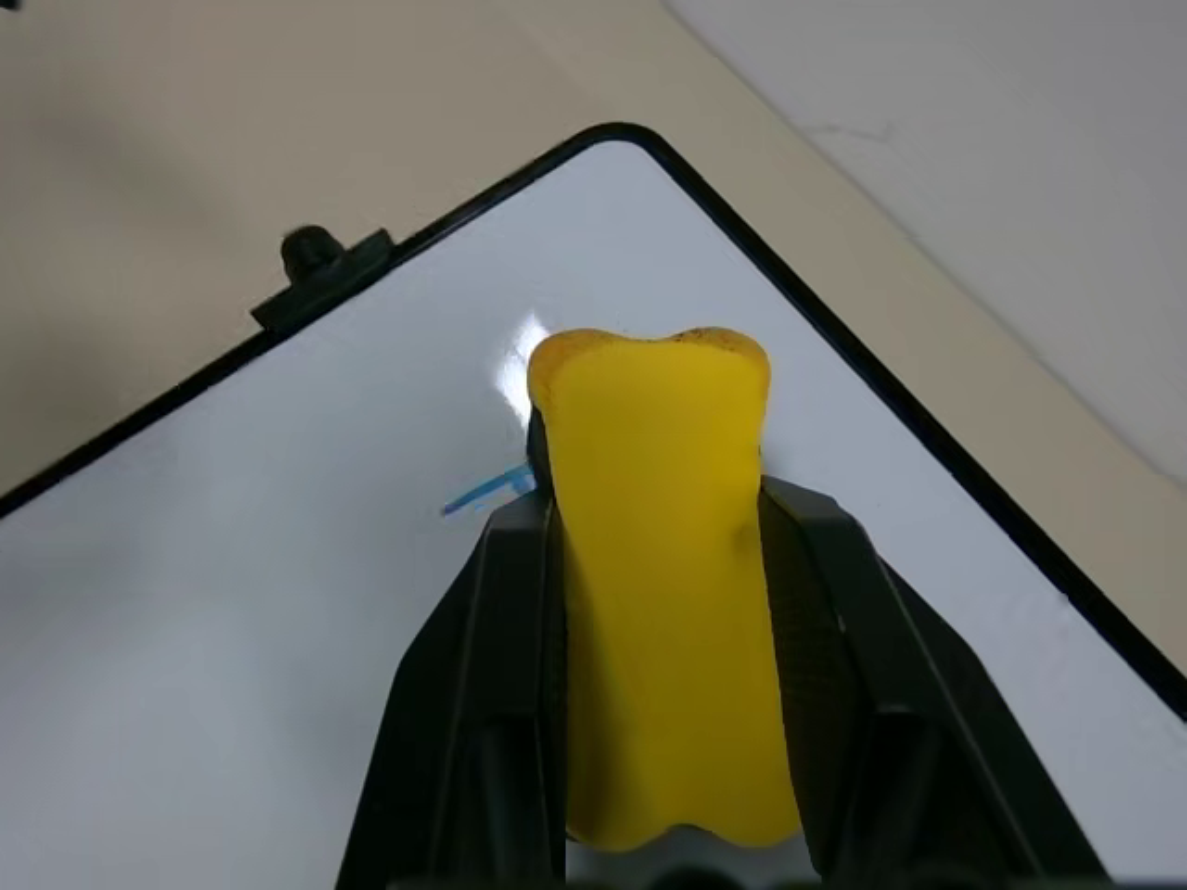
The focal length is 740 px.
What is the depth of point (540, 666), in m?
0.07
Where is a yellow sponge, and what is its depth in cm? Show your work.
Location: (653, 557)
Edges: (646, 340), (678, 825)
Span in the image = sqrt((678 - 646)**2 + (825 - 340)**2) = 486 px
Actual span ~ 6.1 cm
Distance from the camera = focal length * actual span / span in the image = 740 * 6.1 / 486 = 9.3 cm
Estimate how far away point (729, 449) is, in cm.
9.6
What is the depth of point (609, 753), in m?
0.09
